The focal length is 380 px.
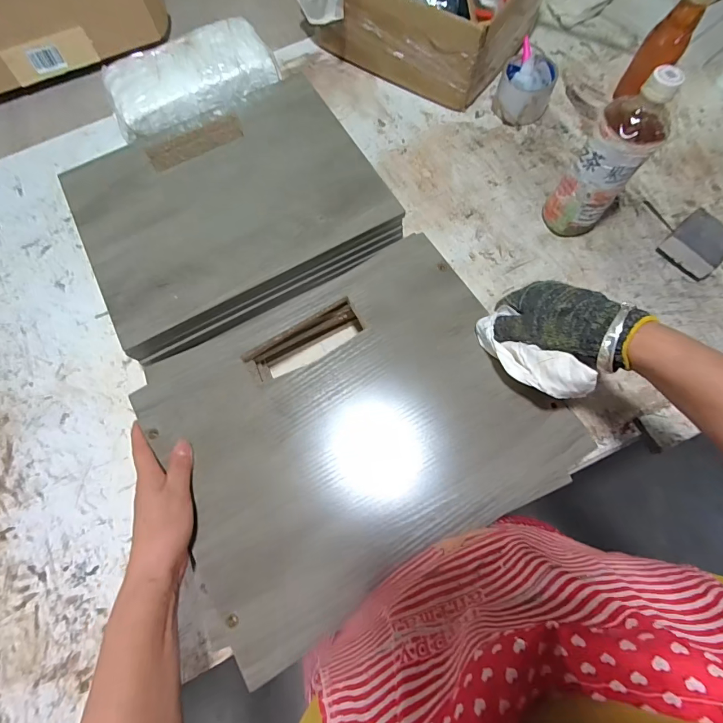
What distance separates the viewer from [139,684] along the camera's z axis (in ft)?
0.892

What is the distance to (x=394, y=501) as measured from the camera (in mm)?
364

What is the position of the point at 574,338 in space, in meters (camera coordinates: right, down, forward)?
(0.189, -0.020, 0.334)

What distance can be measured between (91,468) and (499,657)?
0.500m

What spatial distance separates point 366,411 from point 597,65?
78.8cm

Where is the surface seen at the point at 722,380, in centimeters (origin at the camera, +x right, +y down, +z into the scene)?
(27.1, 1.4, 28.4)

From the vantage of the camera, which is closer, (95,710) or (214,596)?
(95,710)

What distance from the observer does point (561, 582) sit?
205 mm

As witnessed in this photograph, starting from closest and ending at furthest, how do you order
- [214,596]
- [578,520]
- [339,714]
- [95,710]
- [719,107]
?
[339,714], [95,710], [214,596], [719,107], [578,520]

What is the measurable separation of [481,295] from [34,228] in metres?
0.692

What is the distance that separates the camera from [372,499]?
366 mm

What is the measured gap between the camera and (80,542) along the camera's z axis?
44.2 cm

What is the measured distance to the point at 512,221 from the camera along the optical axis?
56.5 cm

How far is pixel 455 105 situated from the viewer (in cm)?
63.3

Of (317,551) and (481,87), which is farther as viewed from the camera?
(481,87)

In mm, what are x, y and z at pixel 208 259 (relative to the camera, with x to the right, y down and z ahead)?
(-190, -127, 467)

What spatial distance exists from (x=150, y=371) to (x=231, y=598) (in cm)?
25.9

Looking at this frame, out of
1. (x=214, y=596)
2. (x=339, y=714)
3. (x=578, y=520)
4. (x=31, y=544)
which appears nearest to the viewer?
(x=339, y=714)

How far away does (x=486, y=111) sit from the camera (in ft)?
2.094

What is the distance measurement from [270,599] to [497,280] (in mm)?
469

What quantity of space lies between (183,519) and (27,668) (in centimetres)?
28.1

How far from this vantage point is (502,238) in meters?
0.554
